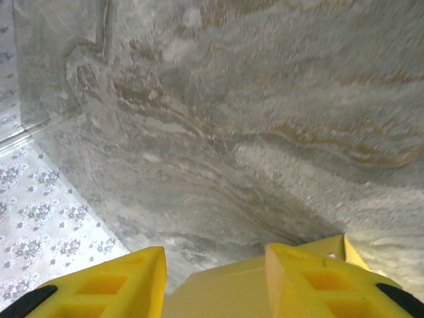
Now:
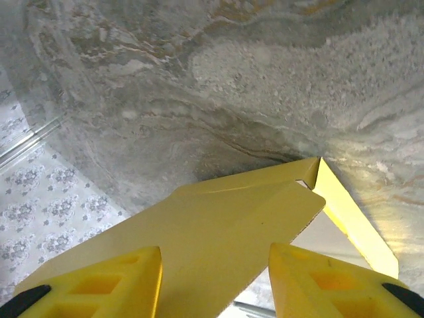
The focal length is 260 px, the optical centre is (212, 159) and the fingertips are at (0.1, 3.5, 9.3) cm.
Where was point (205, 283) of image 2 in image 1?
out of view
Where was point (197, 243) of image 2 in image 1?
out of view
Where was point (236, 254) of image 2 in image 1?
out of view
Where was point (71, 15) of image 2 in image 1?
[125, 69]
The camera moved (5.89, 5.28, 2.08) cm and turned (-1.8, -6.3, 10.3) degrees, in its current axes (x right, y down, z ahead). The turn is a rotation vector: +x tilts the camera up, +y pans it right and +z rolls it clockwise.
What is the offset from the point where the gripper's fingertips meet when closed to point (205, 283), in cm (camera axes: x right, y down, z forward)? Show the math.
Same point in image 1: out of view, so can't triangulate
Depth by eye ≈ 10.9 cm
Right of the camera = (x − centre x) × depth ÷ focal length = (205 − 212) × 10.9 ÷ 260 = -0.3 cm
Down from the camera = (y − centre y) × depth ÷ focal length = (283 − 159) × 10.9 ÷ 260 = 5.2 cm
Offset = (right, down, depth) − fingertips = (-0.3, 5.2, 10.9) − (0.1, 3.5, 9.3) = (-0.4, 1.7, 1.6) cm
If I closed now, would that point be between the fingertips? no
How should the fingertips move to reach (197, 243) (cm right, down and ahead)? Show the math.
Same point in image 1: out of view, so can't triangulate
Depth by eye ≈ 14.5 cm
Right of the camera = (x − centre x) × depth ÷ focal length = (197 − 212) × 14.5 ÷ 260 = -0.8 cm
Down from the camera = (y − centre y) × depth ÷ focal length = (243 − 159) × 14.5 ÷ 260 = 4.7 cm
Offset = (right, down, depth) − fingertips = (-0.8, 4.7, 14.5) − (0.1, 3.5, 9.3) = (-0.9, 1.2, 5.2) cm
If I closed now, would that point be between the fingertips? no
